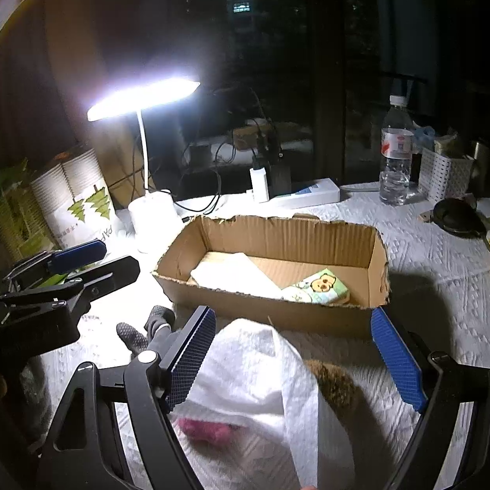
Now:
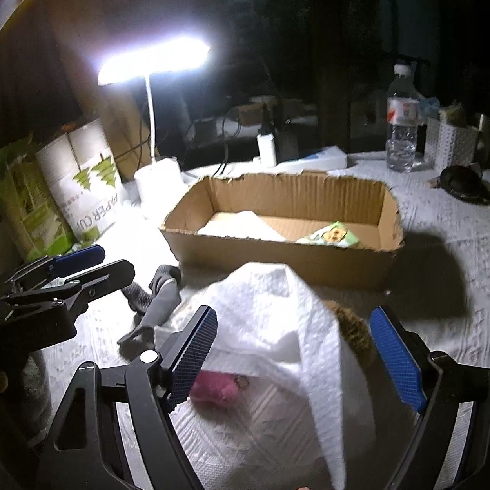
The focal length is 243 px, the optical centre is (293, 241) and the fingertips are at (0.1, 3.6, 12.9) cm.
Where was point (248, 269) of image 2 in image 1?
[237, 325]
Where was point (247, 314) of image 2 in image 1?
[237, 371]
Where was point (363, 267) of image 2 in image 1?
[350, 320]
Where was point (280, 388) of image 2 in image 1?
[266, 439]
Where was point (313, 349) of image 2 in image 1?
[294, 411]
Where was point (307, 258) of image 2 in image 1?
[295, 312]
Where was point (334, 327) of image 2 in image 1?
[315, 391]
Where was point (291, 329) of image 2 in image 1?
[277, 389]
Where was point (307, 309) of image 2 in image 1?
[290, 374]
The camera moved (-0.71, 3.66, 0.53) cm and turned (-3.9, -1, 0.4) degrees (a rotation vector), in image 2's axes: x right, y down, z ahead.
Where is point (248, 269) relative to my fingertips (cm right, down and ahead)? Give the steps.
In image 1: (237, 325)
Lens distortion: too large to triangulate
Depth by eye ≈ 19.1 cm
Right of the camera = (x - centre x) × depth / focal length = (248 - 293) × 19.1 / 243 = -3.5 cm
Down from the camera = (y - centre y) × depth / focal length = (269 - 241) × 19.1 / 243 = 2.2 cm
From the fingertips = (right, down, depth) - fingertips = (-3.5, 2.2, 19.1) - (0.1, 3.6, 12.9) = (-3.6, -1.4, 6.2) cm
Between the fingers? no
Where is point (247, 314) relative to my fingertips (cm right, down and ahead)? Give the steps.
In image 1: (237, 371)
Lens distortion: too large to triangulate
Depth by eye ≈ 16.7 cm
Right of the camera ≈ -3.3 cm
Down from the camera ≈ 5.3 cm
From the fingertips = (right, down, depth) - fingertips = (-3.3, 5.3, 16.7) - (0.1, 3.6, 12.9) = (-3.4, 1.7, 3.8) cm
Between the fingers? no
